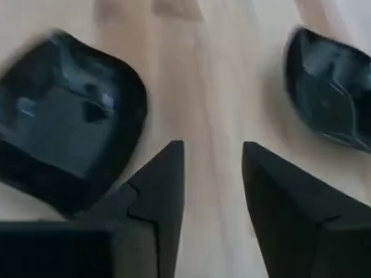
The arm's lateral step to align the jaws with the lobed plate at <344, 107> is 9.6 cm to the right.
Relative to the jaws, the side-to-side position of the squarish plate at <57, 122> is 8.2 cm to the left.
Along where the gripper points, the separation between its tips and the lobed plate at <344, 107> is 10.5 cm.
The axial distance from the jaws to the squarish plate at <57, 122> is 7.5 cm.
